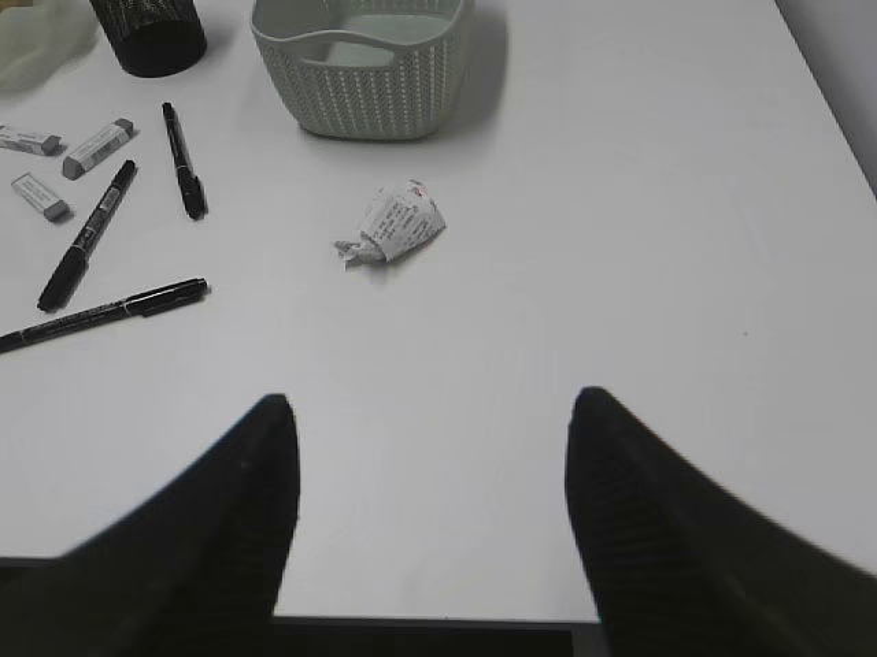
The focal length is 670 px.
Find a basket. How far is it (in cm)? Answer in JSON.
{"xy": [363, 69], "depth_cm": 45.3}
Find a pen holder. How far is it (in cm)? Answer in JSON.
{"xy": [156, 34], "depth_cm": 56.4}
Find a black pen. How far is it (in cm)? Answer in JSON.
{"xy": [189, 185], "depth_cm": 48.4}
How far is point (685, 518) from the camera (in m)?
0.080
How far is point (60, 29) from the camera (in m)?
0.622
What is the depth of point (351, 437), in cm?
36.3
